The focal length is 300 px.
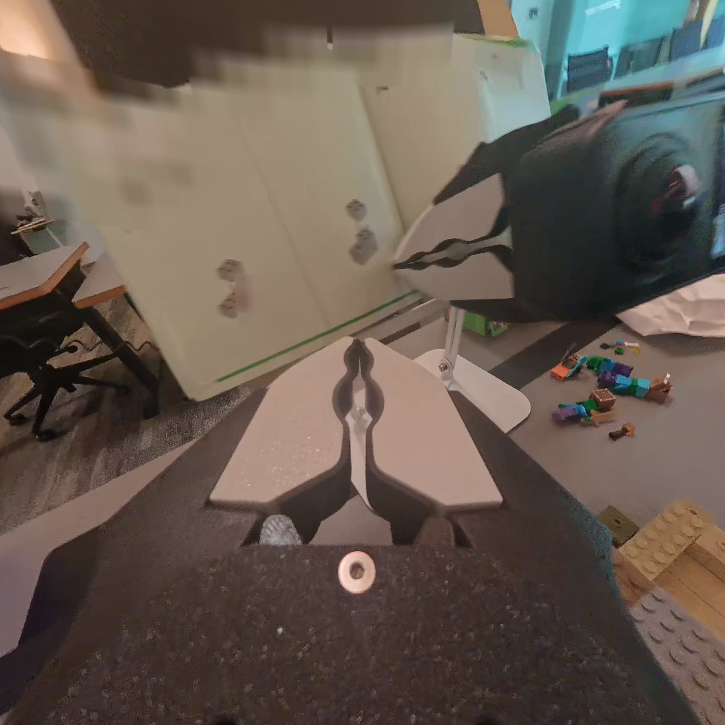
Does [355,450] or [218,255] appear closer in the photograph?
[218,255]

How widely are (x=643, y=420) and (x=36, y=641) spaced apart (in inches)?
24.32

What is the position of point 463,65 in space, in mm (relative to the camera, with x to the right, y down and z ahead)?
(76, -223, 229)

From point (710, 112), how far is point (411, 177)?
0.181 meters

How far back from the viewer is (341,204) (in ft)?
0.693

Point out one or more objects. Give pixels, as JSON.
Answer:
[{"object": "booklet", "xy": [243, 243]}]

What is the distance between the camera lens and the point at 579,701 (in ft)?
0.124

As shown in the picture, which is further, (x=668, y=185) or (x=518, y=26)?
(x=518, y=26)

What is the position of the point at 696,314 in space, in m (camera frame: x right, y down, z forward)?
(0.425, -0.061, 0.387)

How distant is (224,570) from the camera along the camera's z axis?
4.9 cm

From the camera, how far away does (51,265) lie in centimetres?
130.5

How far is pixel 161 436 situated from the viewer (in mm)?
1474

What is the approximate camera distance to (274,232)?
20.2 cm

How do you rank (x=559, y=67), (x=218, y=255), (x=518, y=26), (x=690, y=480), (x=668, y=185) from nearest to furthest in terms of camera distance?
1. (x=668, y=185)
2. (x=218, y=255)
3. (x=690, y=480)
4. (x=518, y=26)
5. (x=559, y=67)

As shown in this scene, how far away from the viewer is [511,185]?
88mm

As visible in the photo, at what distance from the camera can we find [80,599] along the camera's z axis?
0.958 feet

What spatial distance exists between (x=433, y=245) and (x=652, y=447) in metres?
0.304

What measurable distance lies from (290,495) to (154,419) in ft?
6.137
